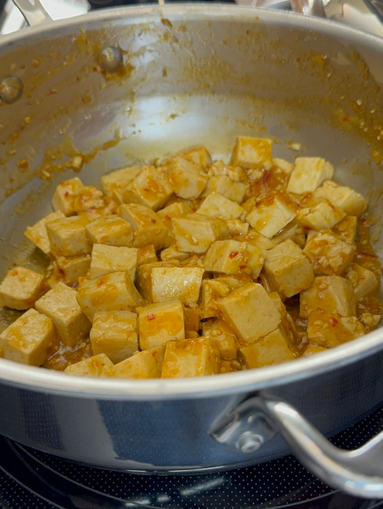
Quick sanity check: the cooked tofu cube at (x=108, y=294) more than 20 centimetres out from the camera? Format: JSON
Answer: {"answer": true}
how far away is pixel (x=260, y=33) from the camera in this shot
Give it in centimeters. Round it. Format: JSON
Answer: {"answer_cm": 33}
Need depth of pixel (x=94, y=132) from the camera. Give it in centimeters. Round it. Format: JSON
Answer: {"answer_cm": 36}
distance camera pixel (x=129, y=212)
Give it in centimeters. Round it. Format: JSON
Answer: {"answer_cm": 32}
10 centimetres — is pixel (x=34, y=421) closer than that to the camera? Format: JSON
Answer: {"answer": false}
